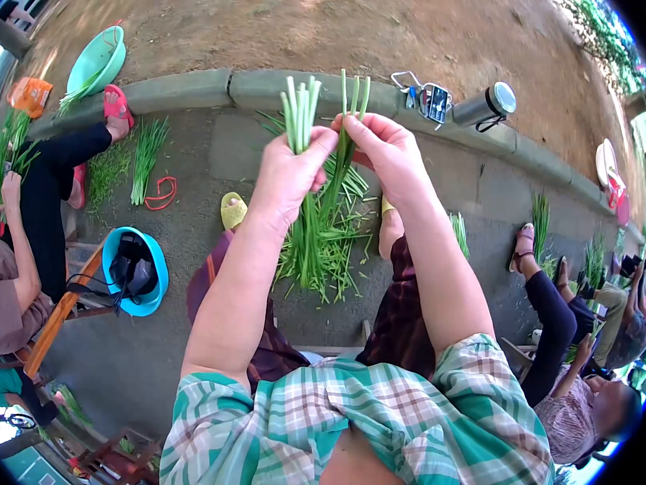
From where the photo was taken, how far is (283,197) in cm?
23.8

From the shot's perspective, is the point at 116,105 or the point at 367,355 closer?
the point at 367,355

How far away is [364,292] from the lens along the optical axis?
83.1 cm

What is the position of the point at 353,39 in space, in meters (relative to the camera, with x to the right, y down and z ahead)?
(0.126, -0.709, 0.657)

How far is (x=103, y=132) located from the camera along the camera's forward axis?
555 millimetres

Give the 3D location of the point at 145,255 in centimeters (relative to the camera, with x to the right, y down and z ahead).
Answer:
(-62.9, 5.3, 72.2)

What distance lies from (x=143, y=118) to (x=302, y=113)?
894 mm

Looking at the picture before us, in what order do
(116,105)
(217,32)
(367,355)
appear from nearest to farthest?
(367,355) → (116,105) → (217,32)

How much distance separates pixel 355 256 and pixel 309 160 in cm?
58.7

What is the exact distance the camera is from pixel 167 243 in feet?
2.547

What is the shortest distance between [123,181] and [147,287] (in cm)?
44.7

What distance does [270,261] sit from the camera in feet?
0.895

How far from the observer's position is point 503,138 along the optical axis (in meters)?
0.680

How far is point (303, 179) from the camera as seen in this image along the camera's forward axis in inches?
9.64

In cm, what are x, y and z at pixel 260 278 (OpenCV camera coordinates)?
(-6.8, 4.1, 26.8)

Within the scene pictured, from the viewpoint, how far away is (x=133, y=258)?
71.1 centimetres

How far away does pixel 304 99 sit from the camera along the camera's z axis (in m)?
0.239

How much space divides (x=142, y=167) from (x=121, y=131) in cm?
18.1

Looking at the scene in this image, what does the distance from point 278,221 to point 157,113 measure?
0.876 m

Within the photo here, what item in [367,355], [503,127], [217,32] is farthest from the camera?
[503,127]

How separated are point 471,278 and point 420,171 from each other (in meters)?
0.143
